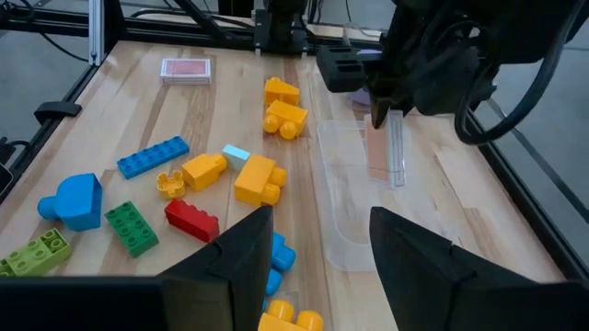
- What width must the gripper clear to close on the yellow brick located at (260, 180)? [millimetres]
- 56 mm.
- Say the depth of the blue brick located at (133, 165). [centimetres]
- 42.1 cm.
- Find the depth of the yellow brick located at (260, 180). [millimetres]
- 404 mm.
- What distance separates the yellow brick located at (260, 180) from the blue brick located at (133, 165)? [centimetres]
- 18.3 cm.
